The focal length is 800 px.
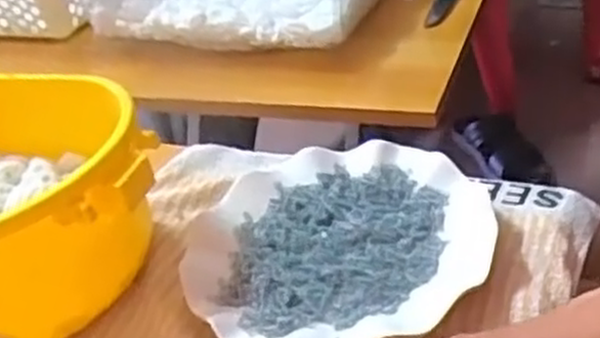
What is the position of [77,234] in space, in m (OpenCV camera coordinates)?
(-0.111, 0.032, 0.433)

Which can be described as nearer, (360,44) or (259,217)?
(259,217)

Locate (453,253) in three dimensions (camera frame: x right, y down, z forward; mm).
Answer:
(90, 50, 466)

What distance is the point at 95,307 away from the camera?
467 millimetres

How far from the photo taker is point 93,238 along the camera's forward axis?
44.0cm

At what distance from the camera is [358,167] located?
21.40 inches

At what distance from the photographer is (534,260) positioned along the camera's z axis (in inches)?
18.14

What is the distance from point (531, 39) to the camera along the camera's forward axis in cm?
163.7

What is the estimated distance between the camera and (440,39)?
738mm

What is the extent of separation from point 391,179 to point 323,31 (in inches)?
8.93

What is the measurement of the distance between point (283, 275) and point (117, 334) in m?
0.096

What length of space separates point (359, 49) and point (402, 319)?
36.2 centimetres

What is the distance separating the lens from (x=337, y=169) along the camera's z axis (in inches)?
21.49

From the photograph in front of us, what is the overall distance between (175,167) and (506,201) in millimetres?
247

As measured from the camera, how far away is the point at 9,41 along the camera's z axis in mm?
873

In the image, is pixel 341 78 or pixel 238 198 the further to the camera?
pixel 341 78

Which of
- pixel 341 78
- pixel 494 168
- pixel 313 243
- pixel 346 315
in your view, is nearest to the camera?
pixel 346 315

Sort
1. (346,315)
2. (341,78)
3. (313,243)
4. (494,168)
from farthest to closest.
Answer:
1. (494,168)
2. (341,78)
3. (313,243)
4. (346,315)

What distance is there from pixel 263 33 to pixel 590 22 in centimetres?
103.1

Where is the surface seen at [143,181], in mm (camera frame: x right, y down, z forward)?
(-82, 6, 450)

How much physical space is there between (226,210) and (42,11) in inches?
16.28

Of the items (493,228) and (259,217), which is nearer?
(493,228)

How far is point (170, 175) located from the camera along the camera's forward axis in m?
0.608
